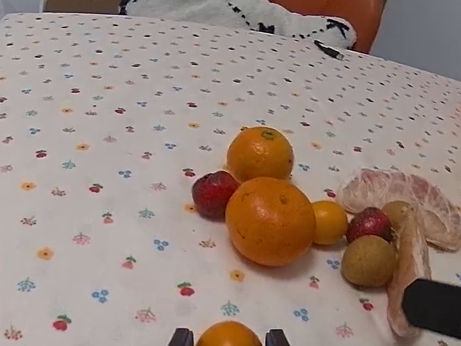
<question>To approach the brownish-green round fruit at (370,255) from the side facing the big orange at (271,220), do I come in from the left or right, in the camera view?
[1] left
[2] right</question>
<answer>[1] left</answer>
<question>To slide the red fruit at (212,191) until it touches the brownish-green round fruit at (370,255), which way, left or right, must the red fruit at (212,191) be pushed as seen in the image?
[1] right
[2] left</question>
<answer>[1] right</answer>
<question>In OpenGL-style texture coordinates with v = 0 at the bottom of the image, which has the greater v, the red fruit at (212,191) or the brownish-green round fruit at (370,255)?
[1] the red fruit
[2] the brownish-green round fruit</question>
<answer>[1] the red fruit</answer>
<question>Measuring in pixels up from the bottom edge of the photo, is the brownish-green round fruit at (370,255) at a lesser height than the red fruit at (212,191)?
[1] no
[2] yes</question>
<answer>[2] yes</answer>
